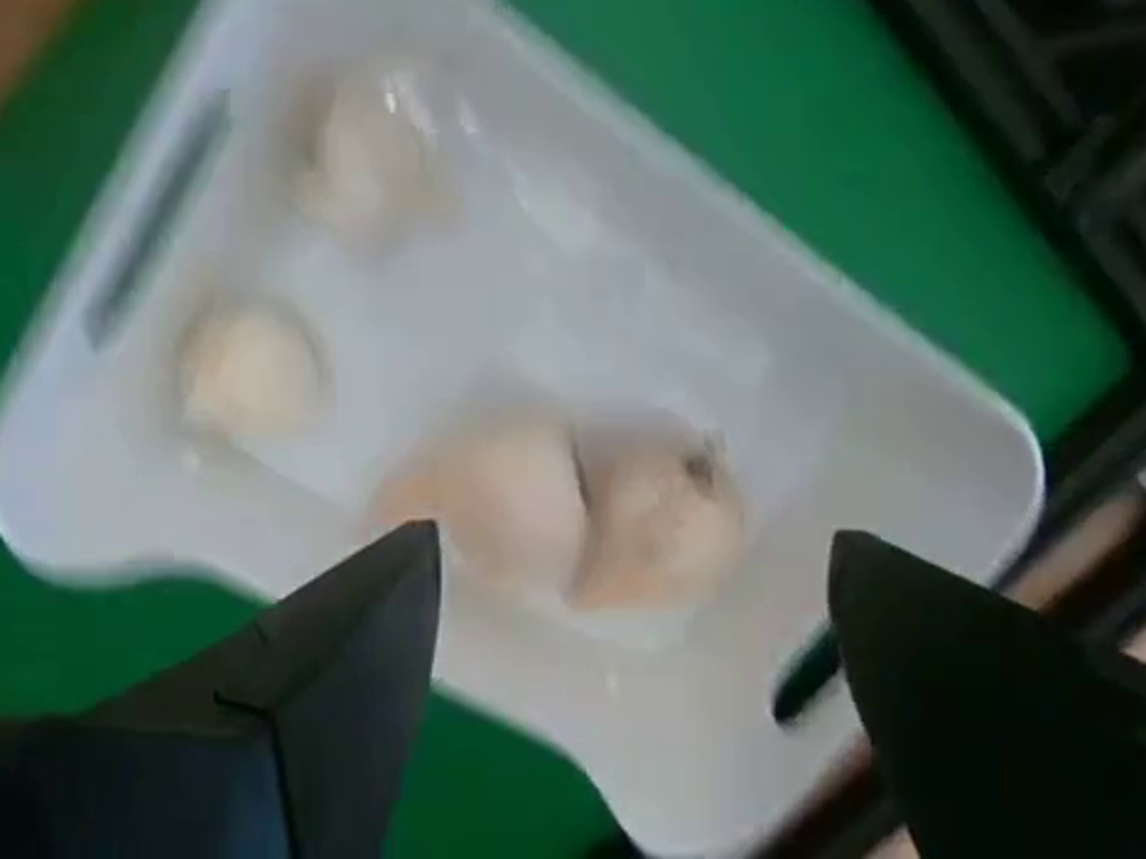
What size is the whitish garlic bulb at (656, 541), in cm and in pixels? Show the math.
Actual span ~ 4.7 cm
Opposite edges: (656, 440), (656, 604)
Span in pixels = 604 - 440 = 164 px
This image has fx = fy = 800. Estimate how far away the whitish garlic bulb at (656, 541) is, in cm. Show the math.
Distance = focal length * actual span / span in pixels = 800 * 4.7 / 164 = 22.9 cm
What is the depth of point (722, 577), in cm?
23.8
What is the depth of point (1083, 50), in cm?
21.5
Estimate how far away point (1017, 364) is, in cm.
25.2
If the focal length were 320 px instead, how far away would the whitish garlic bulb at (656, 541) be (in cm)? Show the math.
Distance = focal length * actual span / span in pixels = 320 * 4.7 / 164 = 9.2 cm
